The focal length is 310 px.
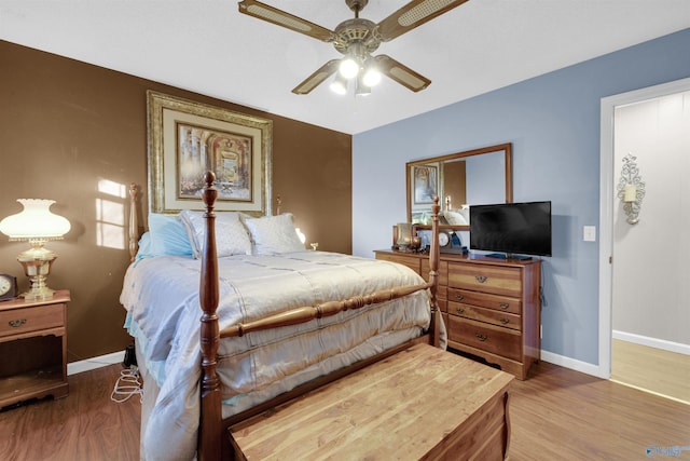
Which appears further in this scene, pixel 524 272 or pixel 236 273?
pixel 524 272

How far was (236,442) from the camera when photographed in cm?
108

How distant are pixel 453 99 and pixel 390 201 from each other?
56.6 inches

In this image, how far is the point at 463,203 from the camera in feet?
10.7

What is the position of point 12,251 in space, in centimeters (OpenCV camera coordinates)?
(-250, 15, 231)

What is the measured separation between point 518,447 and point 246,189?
10.7ft

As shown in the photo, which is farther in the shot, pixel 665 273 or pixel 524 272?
pixel 665 273

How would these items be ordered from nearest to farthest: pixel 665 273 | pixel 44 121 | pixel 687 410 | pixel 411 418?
pixel 411 418 < pixel 687 410 < pixel 44 121 < pixel 665 273

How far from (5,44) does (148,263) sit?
1927 mm

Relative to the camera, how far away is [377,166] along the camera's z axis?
14.2 ft

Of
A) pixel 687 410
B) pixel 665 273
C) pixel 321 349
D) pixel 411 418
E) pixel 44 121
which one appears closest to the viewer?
pixel 411 418

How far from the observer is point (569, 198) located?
2.59 metres

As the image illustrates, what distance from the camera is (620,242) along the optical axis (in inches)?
126

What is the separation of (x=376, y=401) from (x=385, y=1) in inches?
84.8

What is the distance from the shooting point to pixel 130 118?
2.80 meters

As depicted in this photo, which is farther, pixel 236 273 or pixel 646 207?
pixel 646 207

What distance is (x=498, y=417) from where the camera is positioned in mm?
1516

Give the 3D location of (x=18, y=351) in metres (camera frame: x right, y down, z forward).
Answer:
(-2.46, 0.91, 2.32)

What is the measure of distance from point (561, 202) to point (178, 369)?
9.82ft

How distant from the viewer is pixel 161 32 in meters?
2.17

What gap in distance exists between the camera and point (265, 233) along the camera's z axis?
2865 millimetres

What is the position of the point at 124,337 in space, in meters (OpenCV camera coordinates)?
(-1.98, 0.96, 2.76)

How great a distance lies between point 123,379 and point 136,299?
82 centimetres
